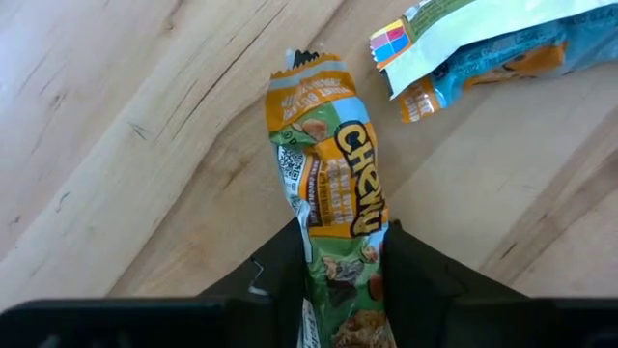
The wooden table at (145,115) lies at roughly 0.101 m from the camera.
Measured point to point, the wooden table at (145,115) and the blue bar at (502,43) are 0.105 m apart.
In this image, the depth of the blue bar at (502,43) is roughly 0.077 m.
